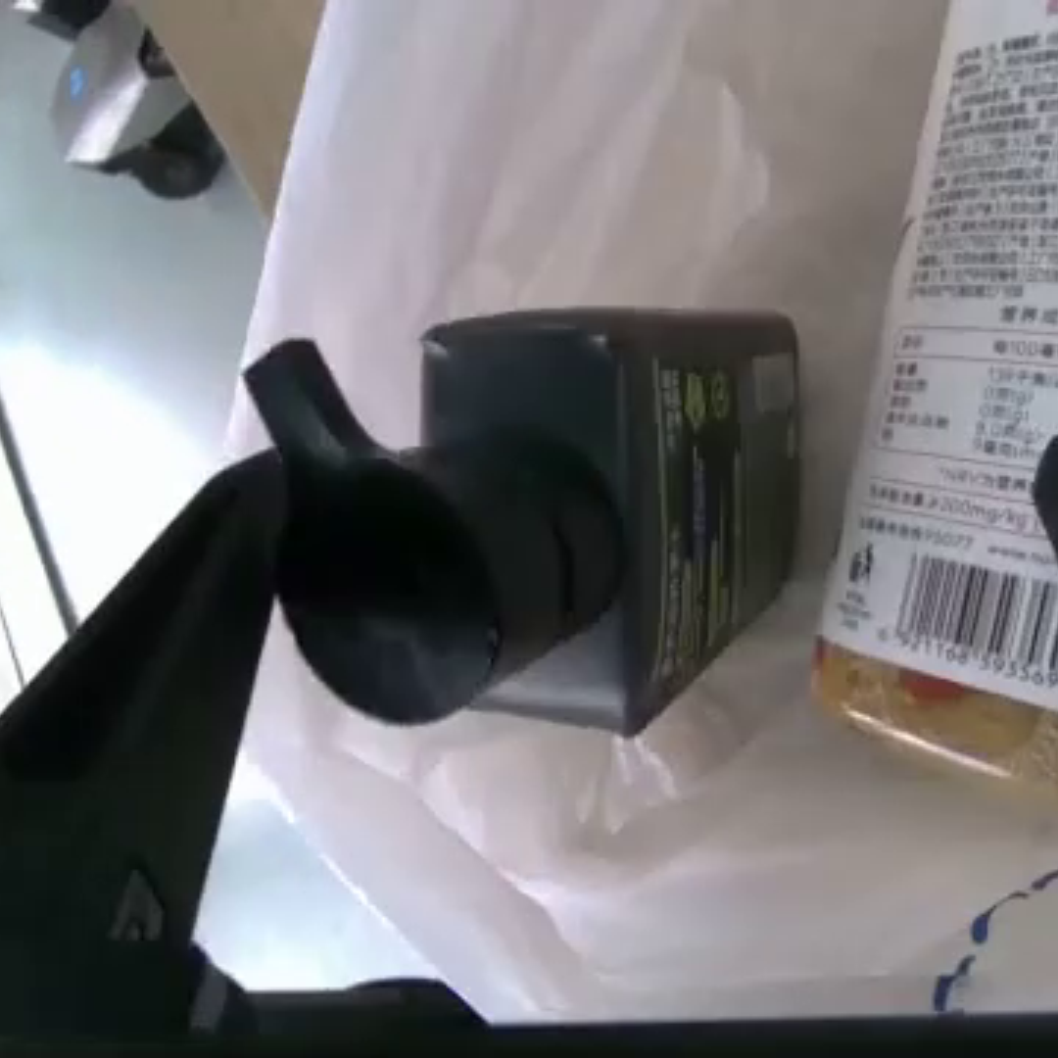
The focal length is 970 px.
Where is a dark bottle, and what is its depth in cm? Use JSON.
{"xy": [533, 562], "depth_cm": 10.9}
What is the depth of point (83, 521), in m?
1.939
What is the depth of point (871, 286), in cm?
17.3
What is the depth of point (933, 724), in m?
0.138
